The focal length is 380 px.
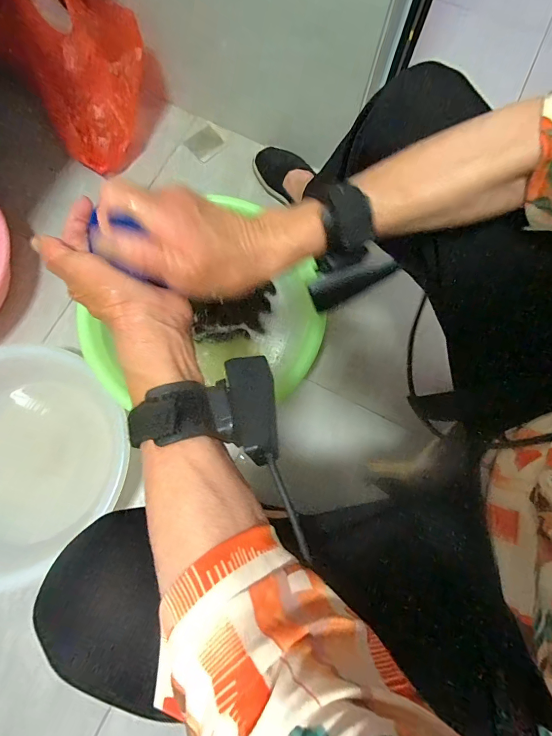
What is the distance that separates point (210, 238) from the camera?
9.58 inches

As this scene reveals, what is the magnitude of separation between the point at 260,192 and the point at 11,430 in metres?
0.65

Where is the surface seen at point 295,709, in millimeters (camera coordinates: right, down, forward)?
(7, 129, 151)

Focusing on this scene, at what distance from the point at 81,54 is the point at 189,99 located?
200 mm

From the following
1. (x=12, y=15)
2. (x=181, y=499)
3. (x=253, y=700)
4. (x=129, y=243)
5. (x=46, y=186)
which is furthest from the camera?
(x=46, y=186)

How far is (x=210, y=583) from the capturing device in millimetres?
184

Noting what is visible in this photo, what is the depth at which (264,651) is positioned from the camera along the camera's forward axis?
171 mm

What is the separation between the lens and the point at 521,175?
0.817 feet

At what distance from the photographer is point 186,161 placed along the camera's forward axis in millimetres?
771

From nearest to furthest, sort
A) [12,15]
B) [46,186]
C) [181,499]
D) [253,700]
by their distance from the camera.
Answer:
[253,700] → [181,499] → [12,15] → [46,186]

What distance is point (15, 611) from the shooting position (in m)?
0.59

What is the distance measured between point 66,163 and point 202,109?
0.948 ft

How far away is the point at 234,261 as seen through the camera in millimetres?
254

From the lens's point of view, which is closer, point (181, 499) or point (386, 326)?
point (181, 499)

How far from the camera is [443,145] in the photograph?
0.839 feet

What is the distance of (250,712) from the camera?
15.9 centimetres

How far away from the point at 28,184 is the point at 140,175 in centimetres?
21.3

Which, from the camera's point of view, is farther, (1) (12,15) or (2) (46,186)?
(2) (46,186)

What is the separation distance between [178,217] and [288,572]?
8.46 inches

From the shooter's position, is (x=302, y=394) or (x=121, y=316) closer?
(x=121, y=316)

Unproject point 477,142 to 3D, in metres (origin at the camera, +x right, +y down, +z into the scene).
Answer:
(0.132, -0.148, 0.249)

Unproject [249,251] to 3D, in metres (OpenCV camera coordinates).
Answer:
(-0.018, -0.080, 0.257)

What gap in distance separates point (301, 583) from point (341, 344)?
497 mm
